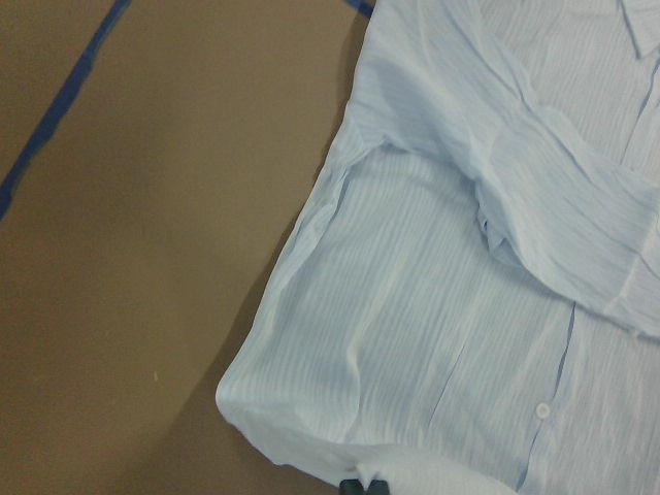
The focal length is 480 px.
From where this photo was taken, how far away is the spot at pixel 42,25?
30.4 cm

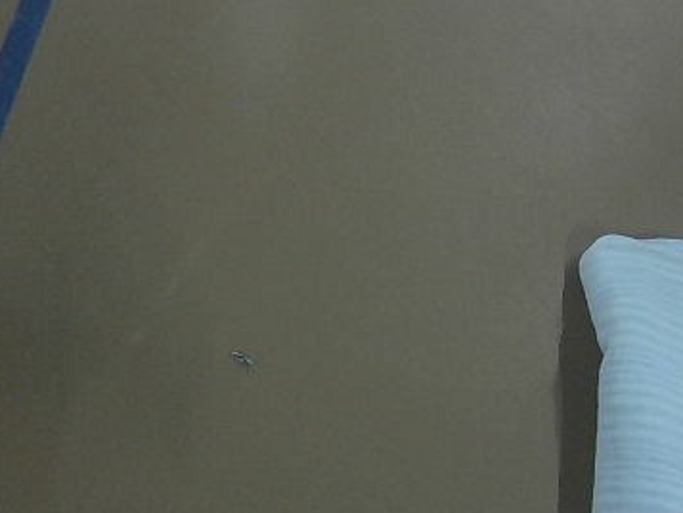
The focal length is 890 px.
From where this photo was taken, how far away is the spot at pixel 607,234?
36.0 cm

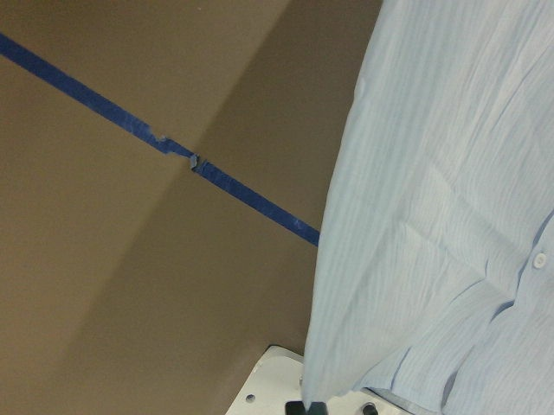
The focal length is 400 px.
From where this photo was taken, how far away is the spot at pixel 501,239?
29.8 cm

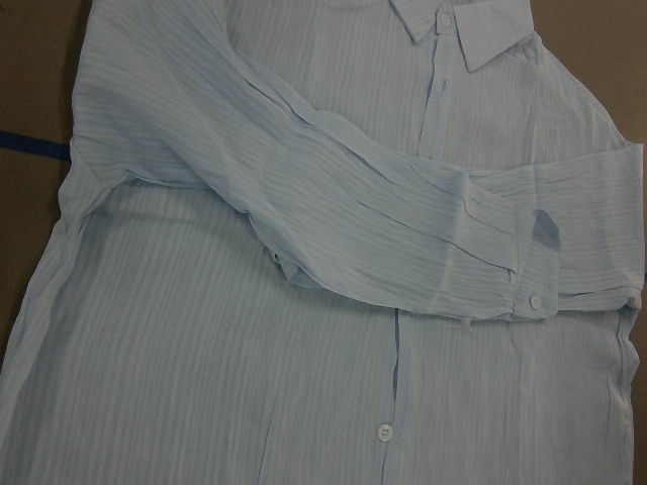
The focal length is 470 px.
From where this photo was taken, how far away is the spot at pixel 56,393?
26.6 cm

